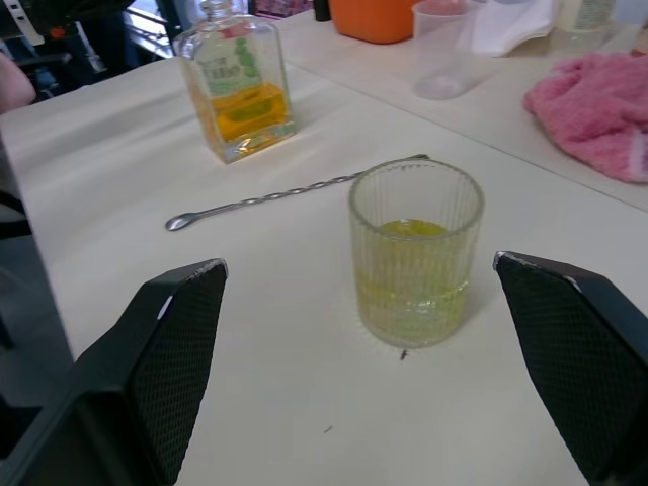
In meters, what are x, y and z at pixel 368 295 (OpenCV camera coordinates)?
(0.027, 0.031, 0.227)

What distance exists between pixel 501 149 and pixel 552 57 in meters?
0.245

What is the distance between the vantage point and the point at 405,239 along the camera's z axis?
180mm

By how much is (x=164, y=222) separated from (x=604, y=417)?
0.345 metres

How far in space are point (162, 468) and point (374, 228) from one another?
0.460 ft

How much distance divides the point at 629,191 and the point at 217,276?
354 mm

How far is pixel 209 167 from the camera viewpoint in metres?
0.413

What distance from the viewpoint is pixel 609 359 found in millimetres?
64

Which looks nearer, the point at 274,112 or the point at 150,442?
the point at 150,442

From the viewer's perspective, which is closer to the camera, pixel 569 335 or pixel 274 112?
pixel 569 335

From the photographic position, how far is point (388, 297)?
21.4 cm

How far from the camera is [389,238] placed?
0.183 meters

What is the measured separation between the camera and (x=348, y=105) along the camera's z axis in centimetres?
47.7

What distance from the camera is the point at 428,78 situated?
0.466 m

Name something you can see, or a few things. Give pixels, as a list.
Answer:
- glass (417, 253)

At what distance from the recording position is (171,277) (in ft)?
0.256

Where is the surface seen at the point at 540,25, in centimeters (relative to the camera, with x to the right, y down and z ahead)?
(27.6, -26.9, 49.5)

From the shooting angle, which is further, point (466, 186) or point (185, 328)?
point (466, 186)
